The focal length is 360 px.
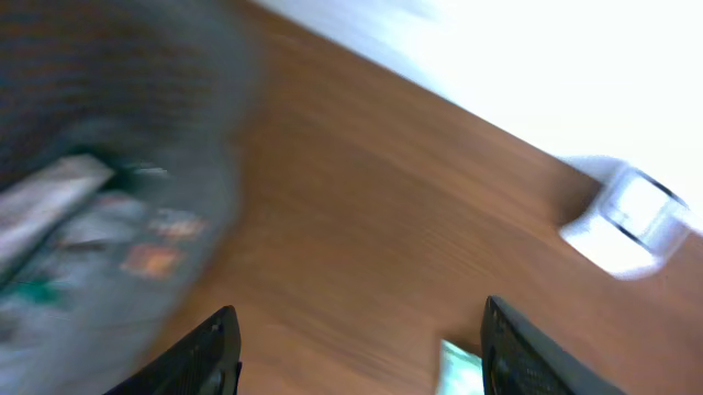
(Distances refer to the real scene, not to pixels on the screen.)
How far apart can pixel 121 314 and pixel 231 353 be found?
0.38 metres

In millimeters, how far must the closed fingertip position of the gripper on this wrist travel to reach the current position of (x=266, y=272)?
379

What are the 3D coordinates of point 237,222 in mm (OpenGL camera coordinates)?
(-150, -31, -467)

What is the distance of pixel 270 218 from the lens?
1.561ft

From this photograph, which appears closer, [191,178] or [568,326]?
[191,178]

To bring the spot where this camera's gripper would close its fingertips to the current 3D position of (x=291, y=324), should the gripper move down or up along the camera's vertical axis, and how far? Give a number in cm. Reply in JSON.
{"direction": "down", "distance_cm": 12.2}

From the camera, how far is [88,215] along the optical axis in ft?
1.30

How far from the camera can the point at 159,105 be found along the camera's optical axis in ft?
1.54

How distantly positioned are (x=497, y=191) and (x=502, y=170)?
0.04 metres

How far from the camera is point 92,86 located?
43.6 cm

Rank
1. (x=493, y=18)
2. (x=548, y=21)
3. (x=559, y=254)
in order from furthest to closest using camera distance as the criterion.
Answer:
(x=559, y=254) > (x=493, y=18) > (x=548, y=21)

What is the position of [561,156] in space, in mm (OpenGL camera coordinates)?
(337, 68, -571)

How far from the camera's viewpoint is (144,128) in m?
0.45

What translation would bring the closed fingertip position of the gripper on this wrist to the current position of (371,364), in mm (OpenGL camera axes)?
(25, -171, -342)

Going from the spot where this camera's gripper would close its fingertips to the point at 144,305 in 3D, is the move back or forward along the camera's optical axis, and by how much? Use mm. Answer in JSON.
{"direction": "forward", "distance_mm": 295}

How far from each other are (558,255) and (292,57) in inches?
19.85

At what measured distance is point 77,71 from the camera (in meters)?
0.41

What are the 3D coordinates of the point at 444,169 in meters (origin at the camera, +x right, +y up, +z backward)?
(0.139, 0.043, -0.540)

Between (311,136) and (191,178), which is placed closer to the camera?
(191,178)

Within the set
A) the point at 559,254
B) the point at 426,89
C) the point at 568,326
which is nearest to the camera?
the point at 568,326

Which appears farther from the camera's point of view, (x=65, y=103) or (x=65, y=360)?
(x=65, y=103)

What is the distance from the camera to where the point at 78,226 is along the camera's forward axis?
0.39 metres

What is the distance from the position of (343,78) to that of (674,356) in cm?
62.9

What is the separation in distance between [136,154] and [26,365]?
244 mm

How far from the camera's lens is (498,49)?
1.525 ft

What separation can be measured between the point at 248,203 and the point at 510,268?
37.6cm

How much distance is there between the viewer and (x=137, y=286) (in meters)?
0.39
